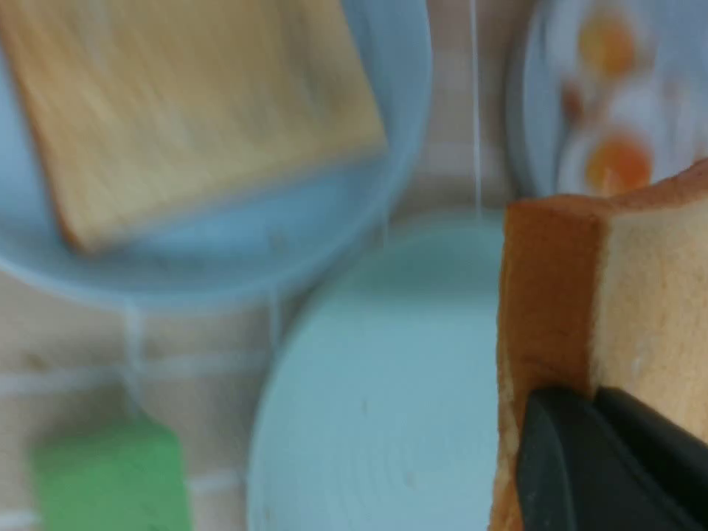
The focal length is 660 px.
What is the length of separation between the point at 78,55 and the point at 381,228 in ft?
0.403

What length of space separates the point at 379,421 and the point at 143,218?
0.374 ft

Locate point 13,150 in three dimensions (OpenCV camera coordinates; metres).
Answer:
(-0.097, -0.033, 0.187)

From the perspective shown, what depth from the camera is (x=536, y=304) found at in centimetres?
10.9

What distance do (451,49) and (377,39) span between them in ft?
0.149

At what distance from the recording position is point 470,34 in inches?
11.50

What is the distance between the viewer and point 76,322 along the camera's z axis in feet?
0.636

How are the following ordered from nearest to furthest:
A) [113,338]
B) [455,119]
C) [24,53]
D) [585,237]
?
[585,237], [24,53], [113,338], [455,119]

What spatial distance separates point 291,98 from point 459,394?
13.2 cm

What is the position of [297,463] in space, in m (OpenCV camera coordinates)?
(-0.019, 0.068, 0.227)

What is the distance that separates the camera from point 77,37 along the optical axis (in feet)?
0.610

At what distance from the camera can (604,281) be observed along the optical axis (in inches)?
4.05

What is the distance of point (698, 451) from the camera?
3.44 inches

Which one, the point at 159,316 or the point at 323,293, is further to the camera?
the point at 323,293

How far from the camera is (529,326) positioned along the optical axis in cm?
11.0

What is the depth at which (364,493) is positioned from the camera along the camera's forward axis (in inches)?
9.50

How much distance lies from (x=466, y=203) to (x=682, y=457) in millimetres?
202

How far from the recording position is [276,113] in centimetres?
21.7

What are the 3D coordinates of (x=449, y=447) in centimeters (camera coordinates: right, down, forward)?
(3.7, 7.2, 26.4)

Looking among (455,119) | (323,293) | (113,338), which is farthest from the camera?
(455,119)

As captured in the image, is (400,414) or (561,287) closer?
(561,287)

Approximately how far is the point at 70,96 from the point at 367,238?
11.6 centimetres

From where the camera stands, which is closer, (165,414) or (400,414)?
(165,414)
